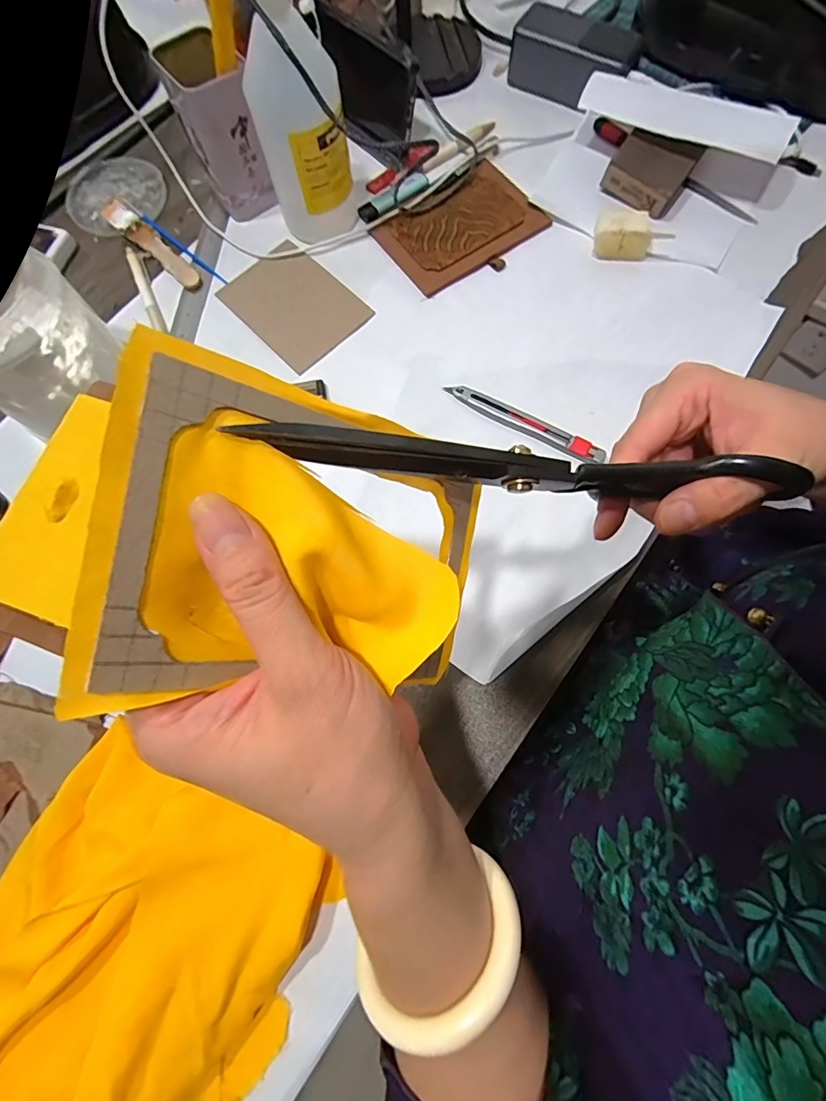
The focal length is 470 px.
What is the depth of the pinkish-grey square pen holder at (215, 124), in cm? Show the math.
Opposite edges: (183, 33), (263, 212)
Physical span across the line of sight ≈ 19.3 cm
Apparent span = √((263 - 183)² + (212 - 33)²) = 196 px
Distance from the camera = focal length × physical span / apparent span = 470 × 19.3 / 196 = 46.3 cm
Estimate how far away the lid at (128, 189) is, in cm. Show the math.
Opposite edges: (65, 198), (167, 198)
Physical span across the line of sight ≈ 11.1 cm
Apparent span = 167 - 65 = 102 px
Distance from the camera = focal length × physical span / apparent span = 470 × 11.1 / 102 = 51.1 cm
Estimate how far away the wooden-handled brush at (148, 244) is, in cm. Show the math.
Opposite edges: (107, 204), (200, 286)
Physical span across the line of sight ≈ 13.0 cm
Apparent span = √((200 - 107)² + (286 - 204)²) = 124 px
Distance from the camera = focal length × physical span / apparent span = 470 × 13.0 / 124 = 49.3 cm
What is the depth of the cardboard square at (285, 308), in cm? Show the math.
Opposite edges: (252, 265), (337, 347)
Physical span across the line of sight ≈ 11.8 cm
Apparent span = √((337 - 252)² + (347 - 265)²) = 118 px
Distance from the camera = focal length × physical span / apparent span = 470 × 11.8 / 118 = 47.0 cm
